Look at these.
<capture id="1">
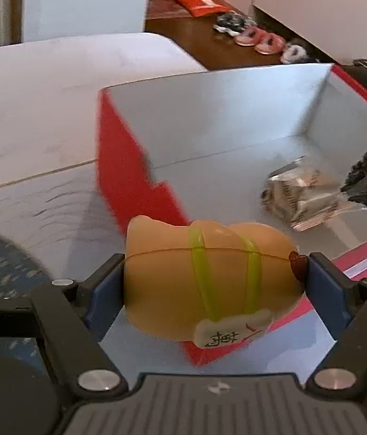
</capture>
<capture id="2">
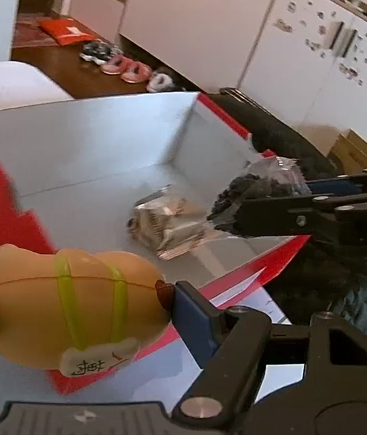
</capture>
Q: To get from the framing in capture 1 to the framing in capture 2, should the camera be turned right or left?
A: Right
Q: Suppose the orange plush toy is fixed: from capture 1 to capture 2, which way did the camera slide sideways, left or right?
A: Right
